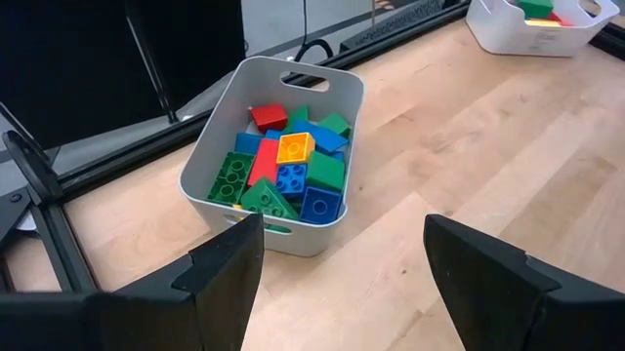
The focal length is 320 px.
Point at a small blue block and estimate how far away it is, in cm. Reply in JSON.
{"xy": [291, 172], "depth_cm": 31.4}
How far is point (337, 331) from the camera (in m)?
0.274
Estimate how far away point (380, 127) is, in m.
0.420
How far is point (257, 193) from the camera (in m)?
0.301
